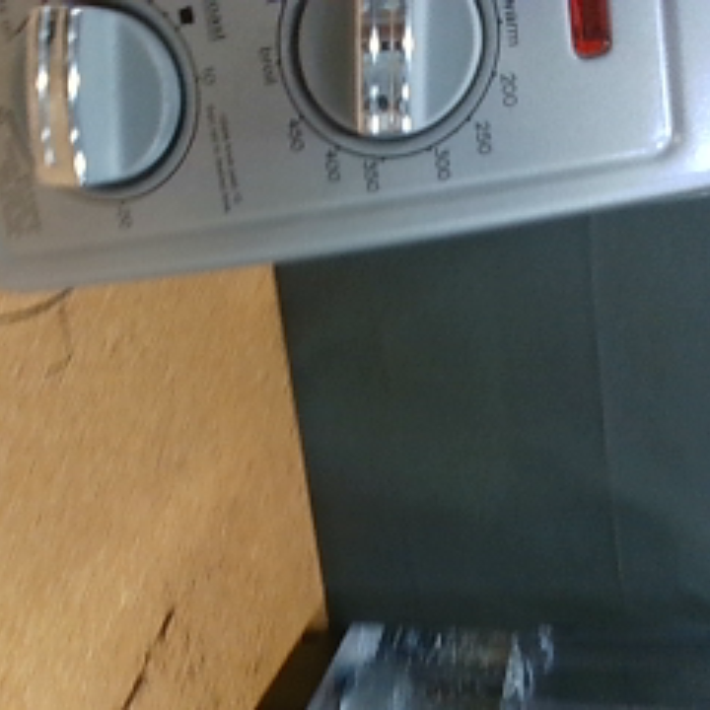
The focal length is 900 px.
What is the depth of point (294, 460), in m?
0.592
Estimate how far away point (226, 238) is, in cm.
19.3
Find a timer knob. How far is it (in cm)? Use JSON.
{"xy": [102, 72], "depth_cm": 18.0}
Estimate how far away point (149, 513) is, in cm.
41.8
